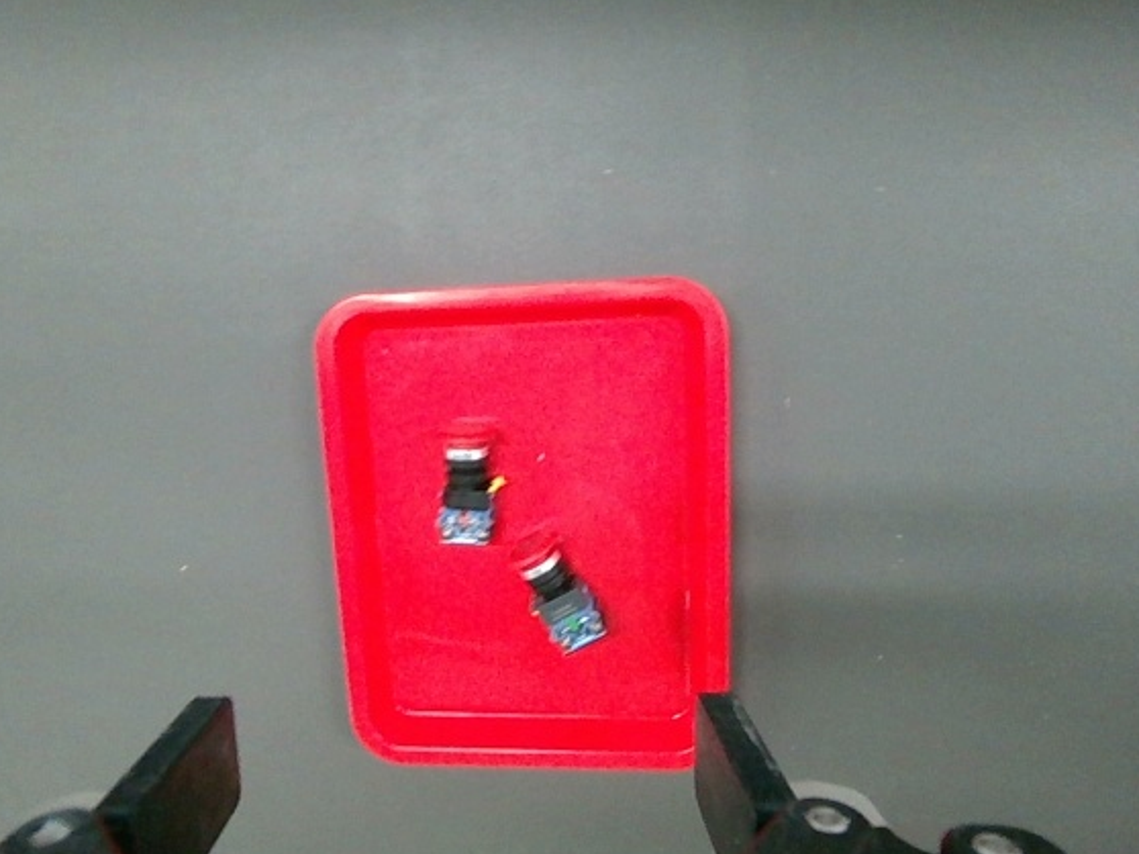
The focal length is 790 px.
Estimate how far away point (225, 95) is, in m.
0.526
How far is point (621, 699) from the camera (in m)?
0.569
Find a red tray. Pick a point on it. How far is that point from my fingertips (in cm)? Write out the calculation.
Where the fingertips would meet: pixel (469, 747), depth: about 16.4 cm
Red tray: pixel (601, 378), depth: about 52.9 cm
Forward = object depth - fingertip depth = 52.9 - 16.4 = 36.5 cm
Right of the fingertips: about 6.5 cm
Down from the fingertips: about -10.8 cm
Straight-line distance = sqrt(forward^2 + right^2 + down^2) = sqrt(36.5^2 + 6.5^2 + (-10.8)^2) = 38.6 cm
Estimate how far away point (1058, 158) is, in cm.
47.3
